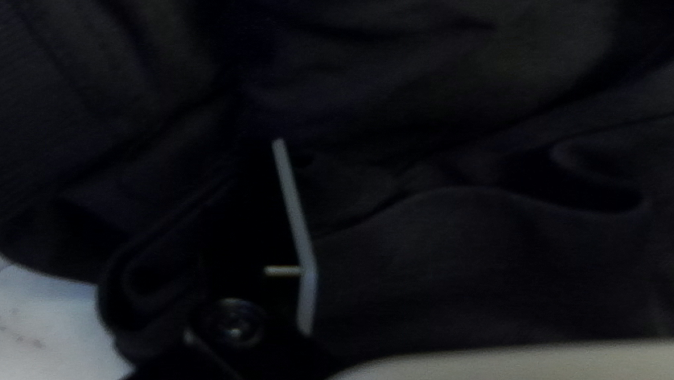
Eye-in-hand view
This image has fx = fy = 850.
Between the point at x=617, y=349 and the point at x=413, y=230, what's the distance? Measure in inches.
3.3 inches
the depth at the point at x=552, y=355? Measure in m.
0.083 metres
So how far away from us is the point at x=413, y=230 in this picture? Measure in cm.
16.9 centimetres
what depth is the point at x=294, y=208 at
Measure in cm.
12.1 centimetres
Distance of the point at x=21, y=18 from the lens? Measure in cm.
12.6 centimetres
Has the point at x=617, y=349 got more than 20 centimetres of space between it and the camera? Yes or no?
no
